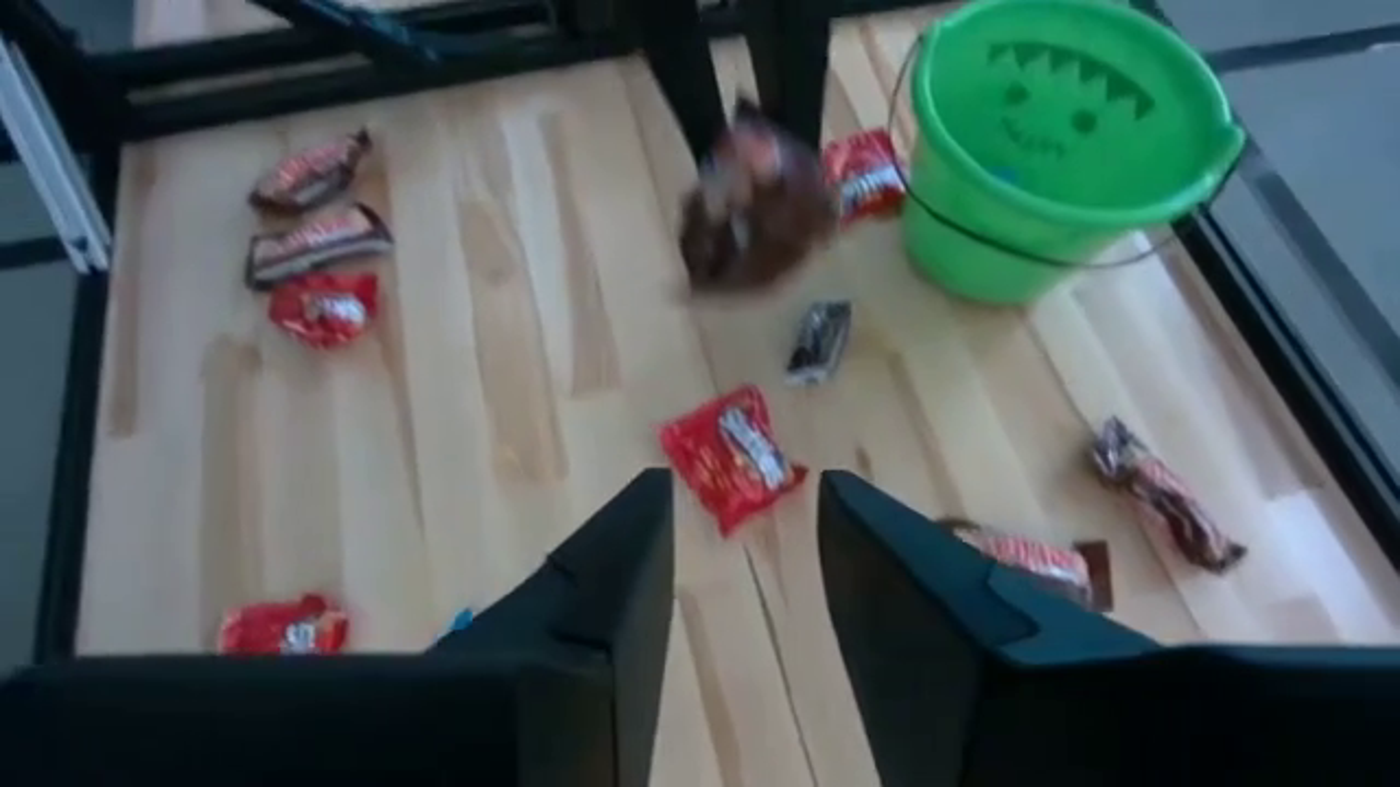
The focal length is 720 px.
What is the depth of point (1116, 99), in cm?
42.6
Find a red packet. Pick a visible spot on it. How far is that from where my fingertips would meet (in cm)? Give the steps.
Where the fingertips would meet: pixel (765, 510), depth ≈ 10.9 cm
Red packet: pixel (731, 462), depth ≈ 41.1 cm
Forward = object depth - fingertip depth = 41.1 - 10.9 = 30.2 cm
Right of the fingertips ≈ 1.0 cm
Down from the fingertips ≈ 2.4 cm
Straight-line distance = √(forward² + right² + down²) = √(30.2² + 1.0² + 2.4²) = 30.3 cm
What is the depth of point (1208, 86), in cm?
37.9
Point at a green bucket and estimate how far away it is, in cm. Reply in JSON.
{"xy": [1081, 138], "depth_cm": 45.4}
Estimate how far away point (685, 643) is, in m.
0.383
